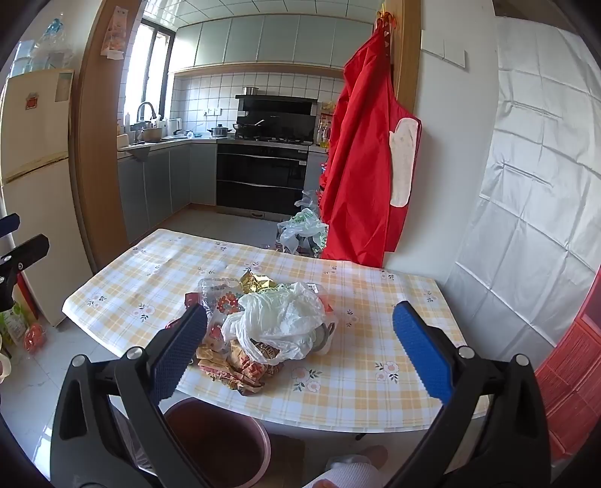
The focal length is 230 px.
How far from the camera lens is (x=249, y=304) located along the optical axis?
41.9 cm

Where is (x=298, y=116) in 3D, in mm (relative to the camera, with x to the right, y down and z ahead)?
(-25, -1329, 2233)

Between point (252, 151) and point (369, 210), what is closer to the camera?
point (369, 210)

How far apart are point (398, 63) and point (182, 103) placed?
2839 mm

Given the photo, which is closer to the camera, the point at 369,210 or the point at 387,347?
the point at 387,347

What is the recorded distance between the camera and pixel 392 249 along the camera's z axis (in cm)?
75.4

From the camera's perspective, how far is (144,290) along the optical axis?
0.552 meters

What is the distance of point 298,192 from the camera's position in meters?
2.160

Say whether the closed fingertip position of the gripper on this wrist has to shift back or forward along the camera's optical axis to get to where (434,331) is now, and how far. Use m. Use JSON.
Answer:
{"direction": "back", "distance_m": 0.046}

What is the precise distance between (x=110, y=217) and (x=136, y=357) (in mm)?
1534

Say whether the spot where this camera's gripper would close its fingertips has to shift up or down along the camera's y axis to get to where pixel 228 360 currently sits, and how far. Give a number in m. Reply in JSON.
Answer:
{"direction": "down", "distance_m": 0.196}

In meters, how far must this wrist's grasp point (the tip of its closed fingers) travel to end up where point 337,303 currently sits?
0.540

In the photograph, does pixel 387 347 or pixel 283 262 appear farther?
pixel 283 262

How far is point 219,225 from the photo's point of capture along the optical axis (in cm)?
204.7

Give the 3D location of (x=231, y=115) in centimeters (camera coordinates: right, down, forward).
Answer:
(-81.6, -147.5, 235.9)

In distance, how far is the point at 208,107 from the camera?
232.7 centimetres

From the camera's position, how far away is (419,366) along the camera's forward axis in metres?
0.082

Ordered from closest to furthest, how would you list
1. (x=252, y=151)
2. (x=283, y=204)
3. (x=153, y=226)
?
(x=153, y=226) < (x=252, y=151) < (x=283, y=204)

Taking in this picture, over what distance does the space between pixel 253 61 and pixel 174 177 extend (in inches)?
55.80

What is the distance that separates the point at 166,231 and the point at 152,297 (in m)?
0.434

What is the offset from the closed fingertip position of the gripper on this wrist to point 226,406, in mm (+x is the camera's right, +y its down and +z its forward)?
(-140, 273, 203)

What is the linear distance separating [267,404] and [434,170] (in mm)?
795

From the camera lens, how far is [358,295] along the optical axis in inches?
26.98

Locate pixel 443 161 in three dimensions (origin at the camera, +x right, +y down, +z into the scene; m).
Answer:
(0.471, -0.261, 0.629)

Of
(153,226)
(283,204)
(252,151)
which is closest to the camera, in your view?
(153,226)

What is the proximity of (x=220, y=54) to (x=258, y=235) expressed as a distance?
200.7 cm

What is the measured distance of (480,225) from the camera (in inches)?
25.74
